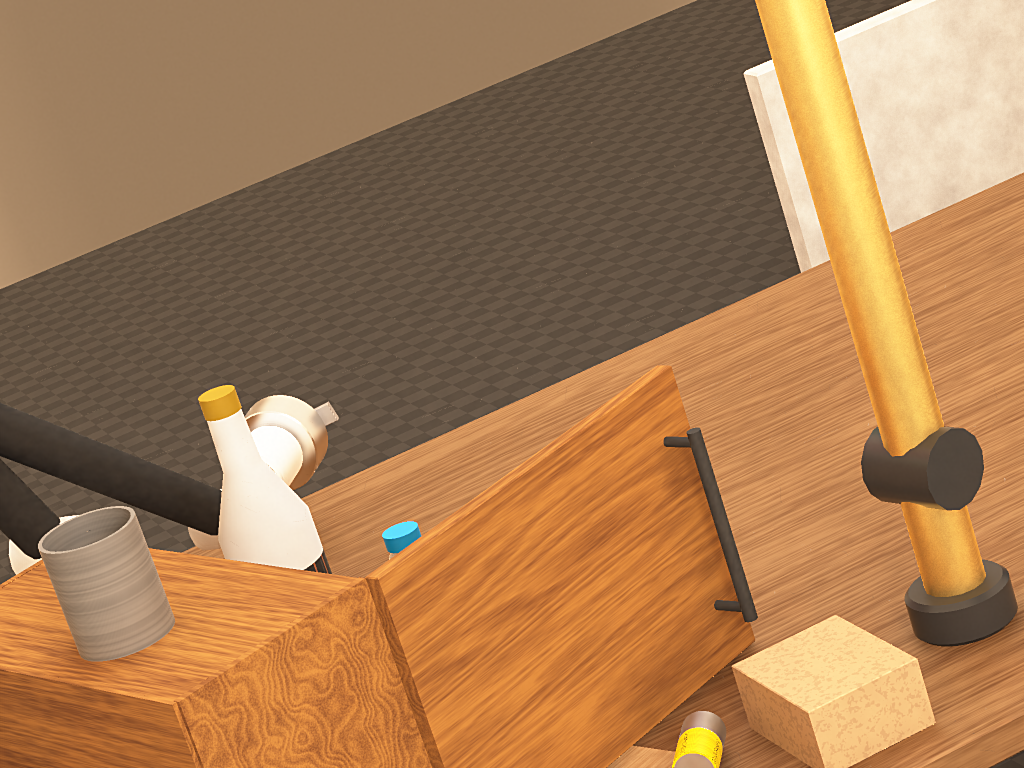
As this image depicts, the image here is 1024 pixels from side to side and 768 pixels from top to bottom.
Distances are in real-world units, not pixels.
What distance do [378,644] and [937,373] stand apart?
870 millimetres

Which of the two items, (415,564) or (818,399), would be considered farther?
(818,399)

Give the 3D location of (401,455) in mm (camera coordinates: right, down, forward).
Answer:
(-110, 71, 3032)

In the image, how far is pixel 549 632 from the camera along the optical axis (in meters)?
2.21

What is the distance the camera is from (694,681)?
2.33 m

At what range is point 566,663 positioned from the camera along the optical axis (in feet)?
7.29

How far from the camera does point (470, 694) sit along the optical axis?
215.1 centimetres

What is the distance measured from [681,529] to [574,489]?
12.5 centimetres

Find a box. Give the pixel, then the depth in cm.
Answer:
[833,694], 214.1 cm

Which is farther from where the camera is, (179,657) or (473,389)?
(473,389)

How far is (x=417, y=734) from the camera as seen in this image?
2.13m

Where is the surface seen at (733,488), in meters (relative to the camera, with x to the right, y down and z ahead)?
(0.196, 0.092, 2.691)

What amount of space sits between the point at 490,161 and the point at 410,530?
13.141ft

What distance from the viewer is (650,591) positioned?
7.510 ft

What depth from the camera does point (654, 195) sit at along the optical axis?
5803 mm

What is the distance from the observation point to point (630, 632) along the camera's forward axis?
7.458 ft

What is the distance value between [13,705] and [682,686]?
0.51 metres

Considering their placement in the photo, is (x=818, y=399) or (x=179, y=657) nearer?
(x=179, y=657)
